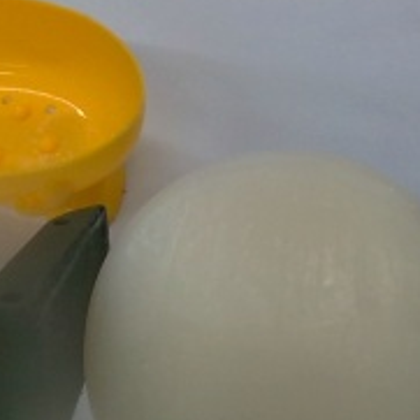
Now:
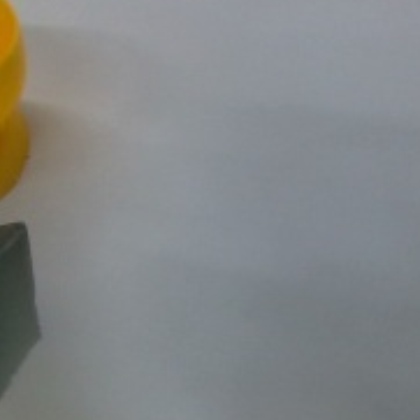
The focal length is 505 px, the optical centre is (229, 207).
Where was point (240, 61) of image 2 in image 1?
[332, 101]
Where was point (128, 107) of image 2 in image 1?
[220, 144]
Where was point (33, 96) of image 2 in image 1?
hidden
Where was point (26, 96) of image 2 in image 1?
hidden
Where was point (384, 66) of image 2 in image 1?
out of view
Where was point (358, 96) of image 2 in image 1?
out of view
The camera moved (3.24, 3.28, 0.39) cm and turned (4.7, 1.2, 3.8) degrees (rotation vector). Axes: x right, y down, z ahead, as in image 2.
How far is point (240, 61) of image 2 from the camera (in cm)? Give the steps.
Same point in image 1: (332, 101)
Lens distortion: small
Corrected for the turn = (332, 101) rotated by (-4.7, -1.2, -3.8) degrees = (314, 138)
Shift in y = 138 - 61 = 77 px
Pixels from centre = 138 - 207 = -69 px
Depth = (focal length × move down - pixels from centre × move ahead) / shift = (505 × 3.28 - (-69) × 0.39) / 77 = (1656.4 - (-26.91)) / 77 = 1683.31 / 77 = 21.9 cm
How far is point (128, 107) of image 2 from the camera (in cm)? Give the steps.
Same point in image 1: (220, 144)
Lens distortion: small
Corrected for the turn = (220, 144) rotated by (-4.7, -1.2, -3.8) degrees = (207, 187)
Shift in y = 187 - 107 = 80 px
Pixels from centre = 187 - 207 = -20 px
Depth = (focal length × move down - pixels from centre × move ahead) / shift = (505 × 3.28 - (-20) × 0.39) / 80 = (1656.4 - (-7.8)) / 80 = 1664.2 / 80 = 20.8 cm
